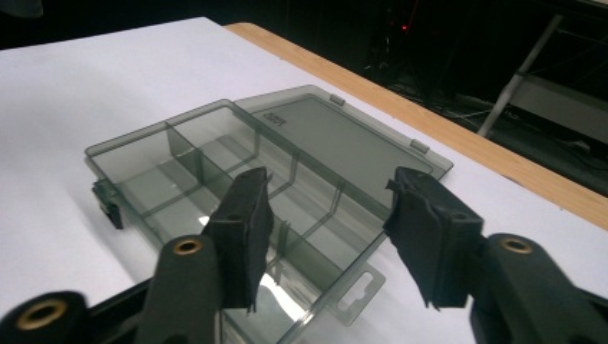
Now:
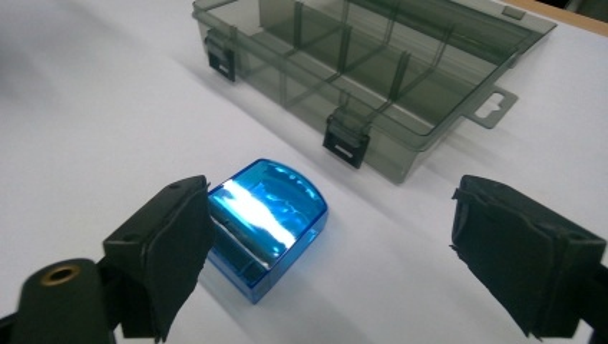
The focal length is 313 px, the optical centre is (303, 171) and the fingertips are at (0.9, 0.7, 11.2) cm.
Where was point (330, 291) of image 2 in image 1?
out of view
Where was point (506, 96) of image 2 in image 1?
[375, 277]
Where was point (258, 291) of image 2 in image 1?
out of view
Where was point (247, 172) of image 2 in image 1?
out of view
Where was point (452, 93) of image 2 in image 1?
[347, 246]
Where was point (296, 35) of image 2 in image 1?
[199, 172]
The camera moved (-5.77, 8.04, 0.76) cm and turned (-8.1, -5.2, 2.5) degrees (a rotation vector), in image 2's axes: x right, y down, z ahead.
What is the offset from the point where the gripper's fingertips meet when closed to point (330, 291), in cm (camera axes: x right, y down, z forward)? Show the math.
Same point in image 1: out of view, so can't triangulate
Depth by eye ≈ 14.3 cm
Right of the camera = (x − centre x) × depth ÷ focal length = (330 − 303) × 14.3 ÷ 313 = 1.2 cm
Down from the camera = (y − centre y) × depth ÷ focal length = (291 − 171) × 14.3 ÷ 313 = 5.5 cm
Offset = (right, down, depth) − fingertips = (1.2, 5.5, 14.3) − (0.9, 0.7, 11.2) = (0.3, 4.8, 3.1) cm
Between the fingers? no
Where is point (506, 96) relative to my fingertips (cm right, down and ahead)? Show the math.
Same point in image 1: (375, 277)
Lens distortion: small
Corrected for the turn = (375, 277) rotated by (8.1, 5.2, -2.5) degrees = (406, 228)
Parallax in y = 228 − 96 = 132 px
Pixels from centre = 228 − 171 = 57 px
Depth = (focal length × move down − pixels from centre × move ahead) ÷ parallax = (313 × 8.04 − 57 × 0.76) ÷ 132 = (2516.52 − 43.32) ÷ 132 = 2473.2 ÷ 132 = 18.7 cm
Right of the camera ≈ 12.3 cm
Down from the camera ≈ -4.6 cm
Offset = (right, down, depth) − fingertips = (12.3, -4.6, 18.7) − (0.9, 0.7, 11.2) = (11.4, -5.3, 7.5) cm
Between the fingers? no
